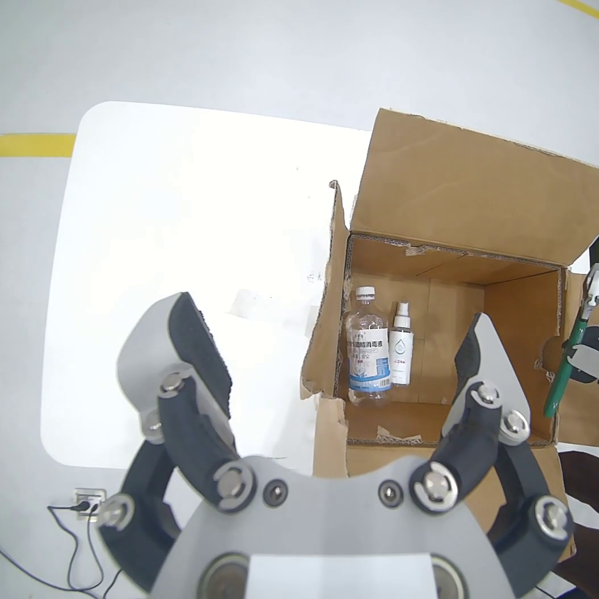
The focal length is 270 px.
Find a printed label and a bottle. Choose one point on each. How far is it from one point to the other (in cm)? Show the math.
Printed label: pixel (369, 373), depth ~ 39.0 cm
Bottle: pixel (366, 327), depth ~ 40.1 cm
Difference across the image ~ 6.5 cm
Depth difference = 40.1 - 39.0 = 1.1 cm
Distance = sqrt(difference across the image**2 + depth difference**2) = sqrt(6.5**2 + 1.1**2) = 6.6 cm
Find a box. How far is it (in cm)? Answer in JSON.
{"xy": [462, 223], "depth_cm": 30.3}
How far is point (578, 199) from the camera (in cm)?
28.1
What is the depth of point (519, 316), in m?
0.42
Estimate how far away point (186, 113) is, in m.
0.44
